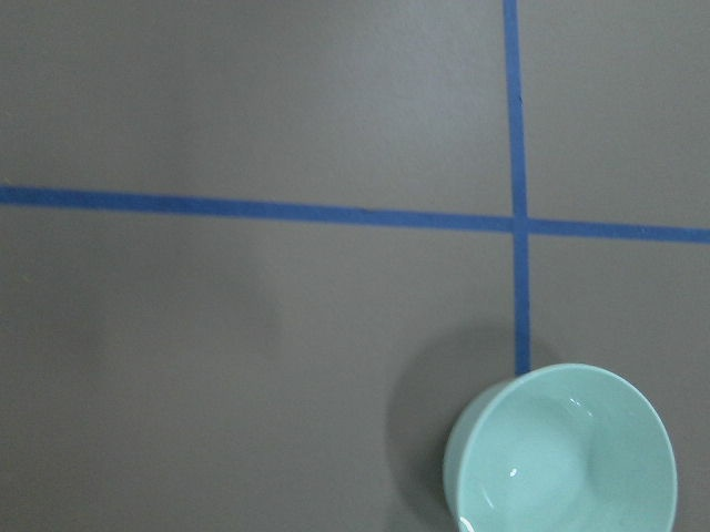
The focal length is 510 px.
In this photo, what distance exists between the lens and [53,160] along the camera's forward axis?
258 millimetres

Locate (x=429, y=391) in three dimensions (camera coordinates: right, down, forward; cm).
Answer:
(4.2, 6.9, 28.7)

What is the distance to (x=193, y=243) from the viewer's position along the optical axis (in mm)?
268

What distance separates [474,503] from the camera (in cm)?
27.9

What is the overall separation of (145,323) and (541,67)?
28.2 cm

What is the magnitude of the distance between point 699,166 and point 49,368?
0.410m

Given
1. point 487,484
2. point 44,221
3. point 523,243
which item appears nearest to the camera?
point 44,221

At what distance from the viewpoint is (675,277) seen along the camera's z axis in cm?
33.3

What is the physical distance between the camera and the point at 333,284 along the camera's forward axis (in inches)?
11.11

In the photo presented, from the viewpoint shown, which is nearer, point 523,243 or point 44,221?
point 44,221

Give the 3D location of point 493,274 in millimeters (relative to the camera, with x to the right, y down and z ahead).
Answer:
(82, 4, 304)

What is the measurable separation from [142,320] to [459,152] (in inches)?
7.91

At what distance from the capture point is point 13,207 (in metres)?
0.251

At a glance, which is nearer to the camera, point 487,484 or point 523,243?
point 487,484

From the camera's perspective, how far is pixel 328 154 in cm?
29.0

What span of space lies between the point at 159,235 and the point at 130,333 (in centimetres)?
5.1

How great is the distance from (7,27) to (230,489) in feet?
0.857

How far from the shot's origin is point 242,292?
0.888 ft

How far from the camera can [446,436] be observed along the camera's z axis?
0.287 meters

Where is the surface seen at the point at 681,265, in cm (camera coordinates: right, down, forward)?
(21.3, -0.2, 33.5)

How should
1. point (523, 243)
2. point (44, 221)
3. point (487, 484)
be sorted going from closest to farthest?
point (44, 221) → point (487, 484) → point (523, 243)

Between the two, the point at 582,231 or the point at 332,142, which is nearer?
the point at 332,142

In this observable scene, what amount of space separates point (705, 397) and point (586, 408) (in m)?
0.098
